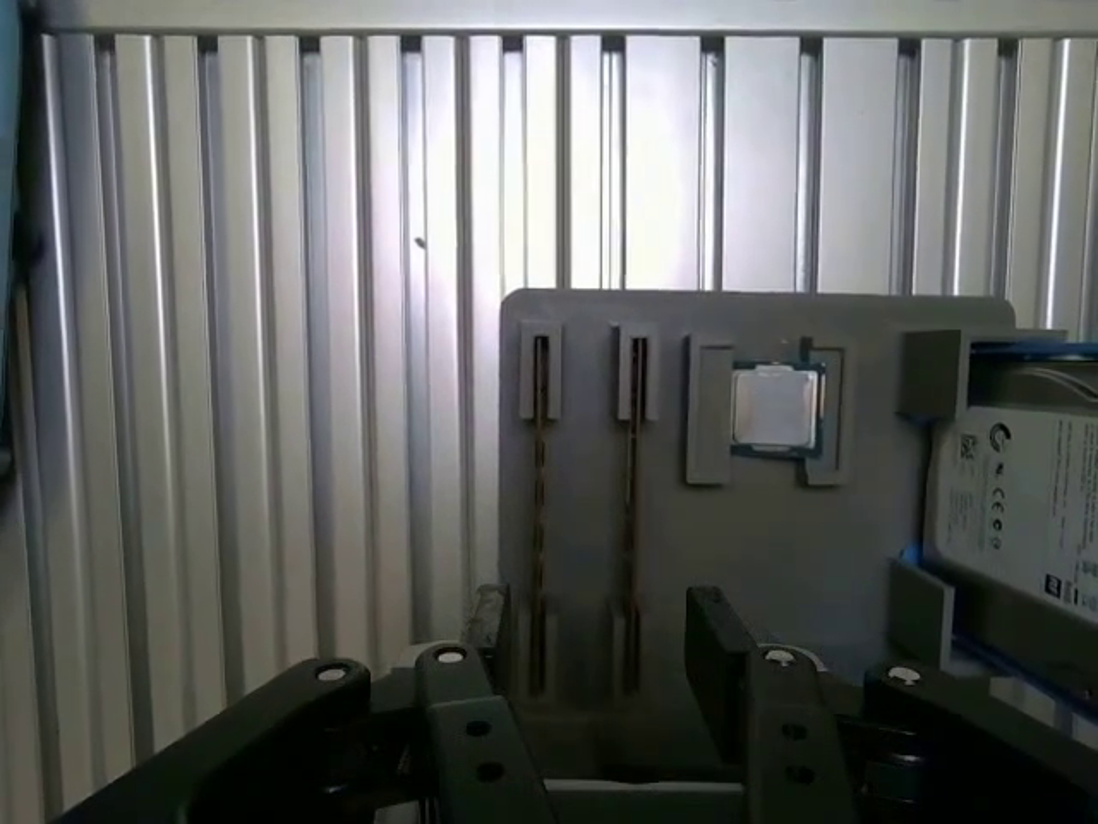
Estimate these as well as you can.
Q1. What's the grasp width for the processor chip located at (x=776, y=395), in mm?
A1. About 33 mm.

